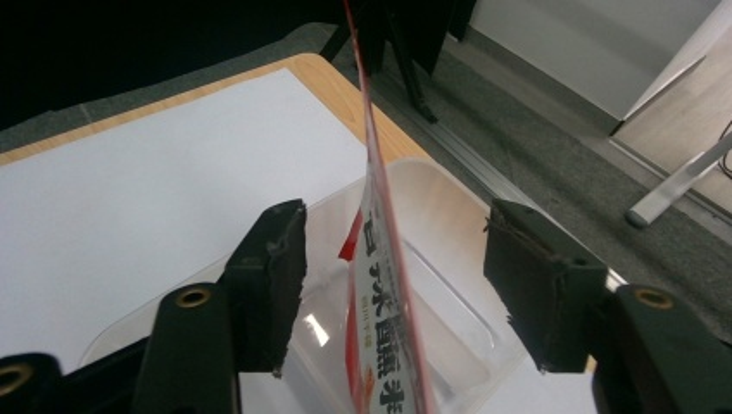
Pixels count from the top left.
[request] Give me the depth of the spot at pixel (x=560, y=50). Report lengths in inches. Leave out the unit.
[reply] 55.5
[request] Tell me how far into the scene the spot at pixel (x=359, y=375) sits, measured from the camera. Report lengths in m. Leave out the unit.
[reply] 0.193
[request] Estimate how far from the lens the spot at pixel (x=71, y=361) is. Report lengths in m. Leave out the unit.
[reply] 0.252
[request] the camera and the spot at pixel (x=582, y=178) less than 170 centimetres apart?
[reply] Yes.
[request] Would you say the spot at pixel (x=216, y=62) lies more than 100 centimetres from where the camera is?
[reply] Yes.
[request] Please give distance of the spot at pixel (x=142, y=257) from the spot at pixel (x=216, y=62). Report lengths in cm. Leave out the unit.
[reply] 128.1
